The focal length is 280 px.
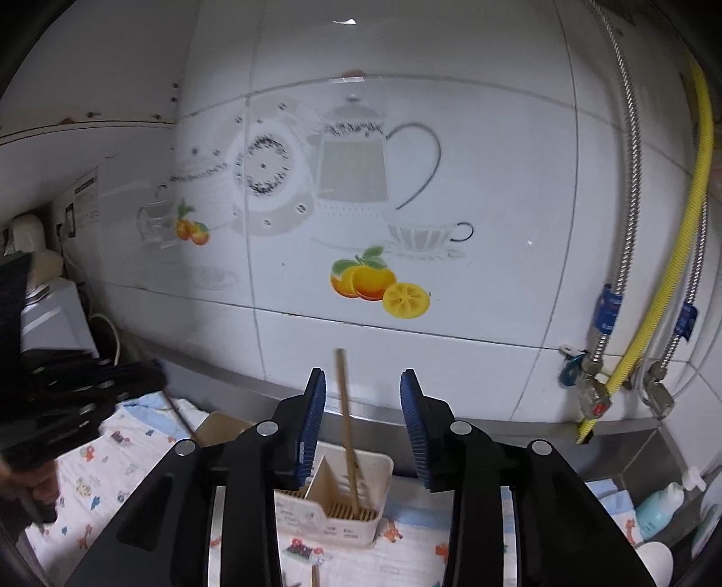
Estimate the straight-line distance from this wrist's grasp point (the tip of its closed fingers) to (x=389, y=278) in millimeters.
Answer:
151

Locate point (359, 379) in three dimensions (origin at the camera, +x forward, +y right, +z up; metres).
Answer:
(0.321, -0.001, -0.086)

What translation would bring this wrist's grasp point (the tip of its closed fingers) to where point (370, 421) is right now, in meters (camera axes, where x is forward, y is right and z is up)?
(0.181, 0.011, -0.099)

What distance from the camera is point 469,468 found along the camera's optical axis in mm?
61

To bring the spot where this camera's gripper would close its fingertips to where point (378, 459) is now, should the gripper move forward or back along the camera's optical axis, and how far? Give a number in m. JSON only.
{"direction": "forward", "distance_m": 0.096}

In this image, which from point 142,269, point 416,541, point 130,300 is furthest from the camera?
point 130,300

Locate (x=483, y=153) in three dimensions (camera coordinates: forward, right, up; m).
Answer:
(0.196, 0.106, 0.133)

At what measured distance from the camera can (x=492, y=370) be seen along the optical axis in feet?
0.902

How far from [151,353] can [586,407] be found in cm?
62.7

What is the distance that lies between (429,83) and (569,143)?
13.9 centimetres

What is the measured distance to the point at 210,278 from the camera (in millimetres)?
318

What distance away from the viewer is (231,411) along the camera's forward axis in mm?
369

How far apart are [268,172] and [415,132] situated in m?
0.148

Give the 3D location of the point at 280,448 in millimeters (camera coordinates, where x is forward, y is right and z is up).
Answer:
(69, -23, -40)

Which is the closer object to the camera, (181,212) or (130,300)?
(181,212)

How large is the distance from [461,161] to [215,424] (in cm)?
35.4

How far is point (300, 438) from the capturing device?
0.073 metres

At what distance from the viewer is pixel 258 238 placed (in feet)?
0.918

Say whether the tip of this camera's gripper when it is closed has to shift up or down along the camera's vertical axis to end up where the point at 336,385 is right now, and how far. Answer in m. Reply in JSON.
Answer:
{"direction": "down", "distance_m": 0.060}

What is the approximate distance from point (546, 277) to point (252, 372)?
1.248 ft

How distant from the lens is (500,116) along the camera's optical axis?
0.177 m

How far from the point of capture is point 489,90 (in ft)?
0.555

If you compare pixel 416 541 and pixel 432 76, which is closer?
pixel 432 76

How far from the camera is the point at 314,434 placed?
0.083 metres

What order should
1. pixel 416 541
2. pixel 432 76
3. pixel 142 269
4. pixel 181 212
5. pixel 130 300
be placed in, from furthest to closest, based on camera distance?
pixel 130 300 → pixel 142 269 → pixel 181 212 → pixel 416 541 → pixel 432 76

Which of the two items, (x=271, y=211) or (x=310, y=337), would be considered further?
(x=310, y=337)

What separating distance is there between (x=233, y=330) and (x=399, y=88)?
1.114 ft
